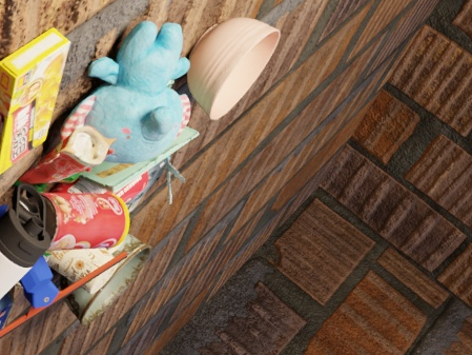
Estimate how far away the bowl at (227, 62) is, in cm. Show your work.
Edge pixels: (277, 28), (209, 118)
Actual span ≈ 15.3 cm
Apparent span = √((277 - 209)² + (118 - 28)²) = 113 px
Focal length ≈ 960 px
Depth = focal length · actual span / apparent span = 960 · 15.3 / 113 = 130.0 cm
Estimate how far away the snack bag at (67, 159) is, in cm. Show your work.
Edge pixels: (31, 184), (96, 129)
Actual span ≈ 9.6 cm
Apparent span = √((96 - 31)² + (184 - 129)²) = 85 px
Depth = focal length · actual span / apparent span = 960 · 9.6 / 85 = 108.4 cm
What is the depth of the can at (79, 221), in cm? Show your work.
Edge pixels: (40, 194), (128, 232)
Actual span ≈ 11.2 cm
Apparent span = √((128 - 40)² + (232 - 194)²) = 96 px
Depth = focal length · actual span / apparent span = 960 · 11.2 / 96 = 112.0 cm
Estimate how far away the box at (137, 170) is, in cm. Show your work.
Edge pixels: (88, 181), (190, 99)
Actual span ≈ 16.6 cm
Apparent span = √((190 - 88)² + (181 - 99)²) = 131 px
Depth = focal length · actual span / apparent span = 960 · 16.6 / 131 = 121.6 cm
